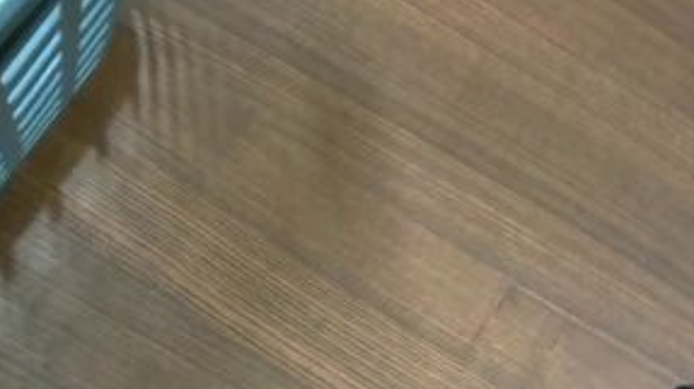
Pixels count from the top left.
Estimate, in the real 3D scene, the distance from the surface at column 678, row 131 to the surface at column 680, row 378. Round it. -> My estimate is 14 centimetres.
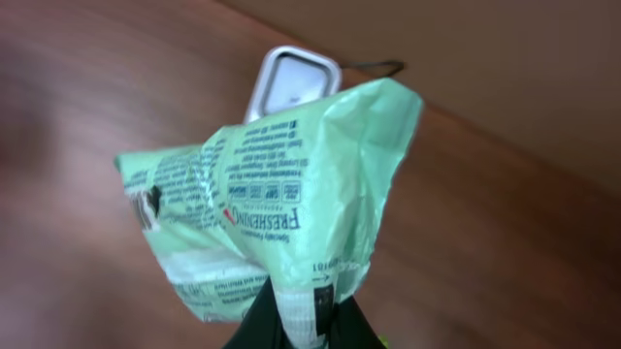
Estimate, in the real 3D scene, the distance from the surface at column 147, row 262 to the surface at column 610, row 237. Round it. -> My estimate is 67 centimetres.
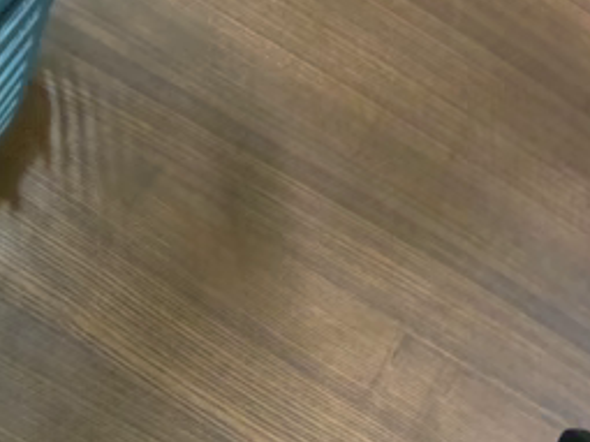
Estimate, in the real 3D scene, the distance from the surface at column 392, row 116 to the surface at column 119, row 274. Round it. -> My estimate is 19 centimetres.
